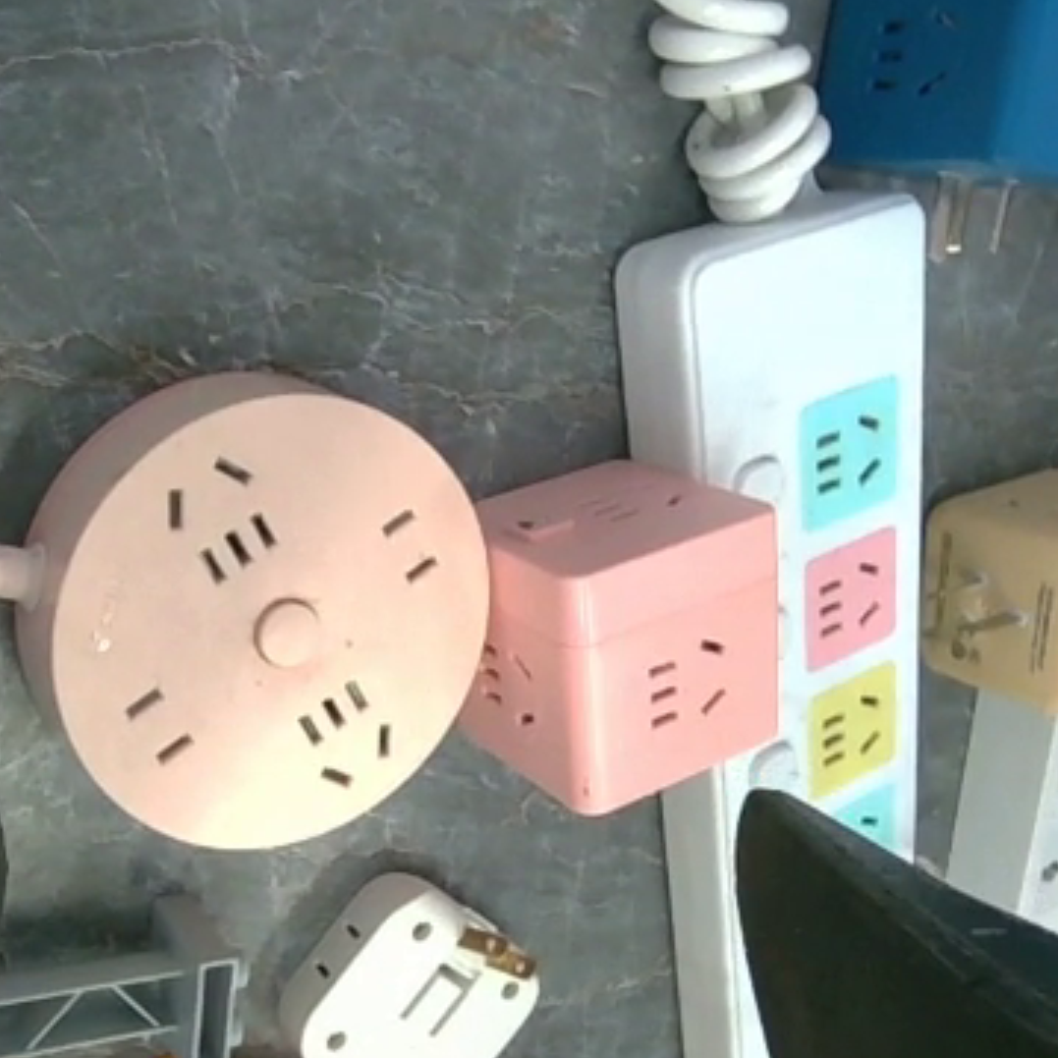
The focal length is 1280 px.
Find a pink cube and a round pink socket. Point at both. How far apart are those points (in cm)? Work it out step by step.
Pink cube: at (620, 629), depth: about 27.1 cm
Round pink socket: at (249, 602), depth: about 26.2 cm
Difference in the image plane: about 7.8 cm
Depth difference = 27.1 - 26.2 = 0.9 cm
Straight-line distance = sqrt(difference in the image plane^2 + depth difference^2) = sqrt(7.8^2 + 0.9^2) = 7.9 cm
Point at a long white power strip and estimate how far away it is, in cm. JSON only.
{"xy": [720, 358], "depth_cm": 29.7}
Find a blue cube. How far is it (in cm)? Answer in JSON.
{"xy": [1009, 51], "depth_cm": 27.6}
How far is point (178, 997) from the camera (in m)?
0.29
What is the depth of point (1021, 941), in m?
0.10
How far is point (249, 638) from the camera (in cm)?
26.4
